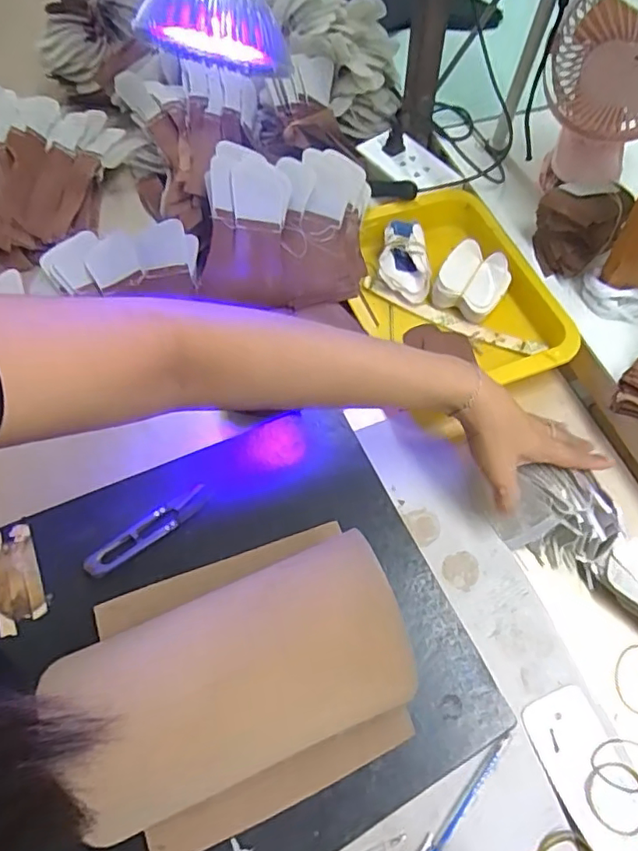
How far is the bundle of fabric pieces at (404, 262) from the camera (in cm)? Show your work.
Edges: (408, 221), (408, 303)
Physical span ~ 8.9 cm
Apparent span = 303 - 221 = 82 px
Focal length ~ 560 px
Distance = focal length * physical span / apparent span = 560 * 8.9 / 82 = 60.8 cm
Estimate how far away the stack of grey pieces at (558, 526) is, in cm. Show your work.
Edges: (518, 477), (623, 533)
Physical span ~ 9.8 cm
Apparent span = sqrt((623 - 518)**2 + (533 - 477)**2) = 119 px
Distance = focal length * physical span / apparent span = 560 * 9.8 / 119 = 46.1 cm
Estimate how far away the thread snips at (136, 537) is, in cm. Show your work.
Edges: (85, 572), (204, 494)
Physical span ~ 11.1 cm
Apparent span = sqrt((204 - 85)**2 + (572 - 494)**2) = 142 px
Distance = focal length * physical span / apparent span = 560 * 11.1 / 142 = 43.8 cm
